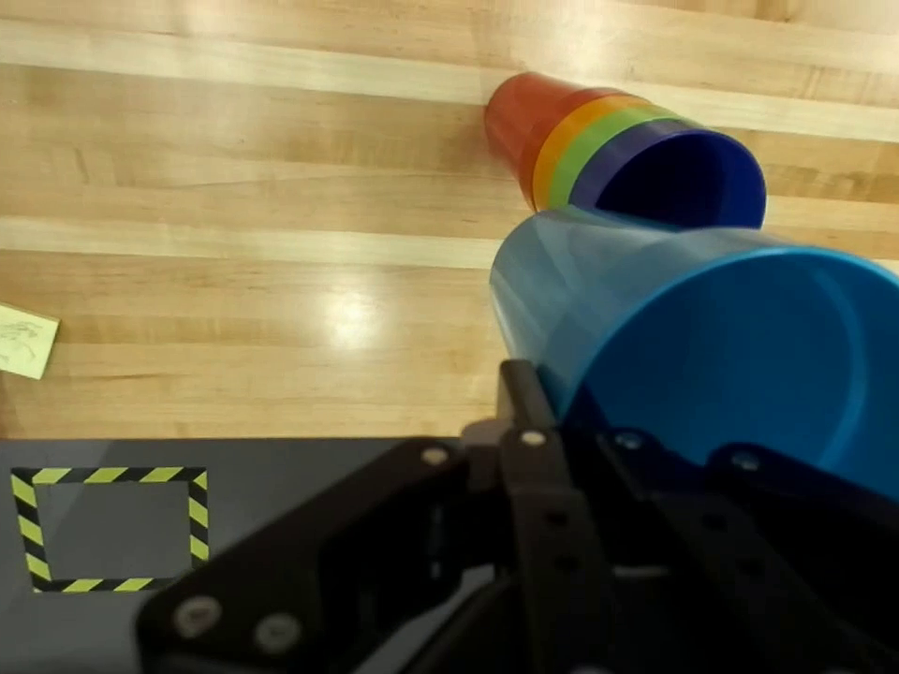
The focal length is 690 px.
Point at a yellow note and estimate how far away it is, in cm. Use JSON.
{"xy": [14, 340], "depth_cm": 52.7}
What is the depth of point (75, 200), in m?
0.495
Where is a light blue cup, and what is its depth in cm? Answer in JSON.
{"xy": [734, 335], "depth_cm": 21.1}
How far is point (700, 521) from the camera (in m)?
0.096
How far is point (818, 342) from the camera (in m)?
0.177
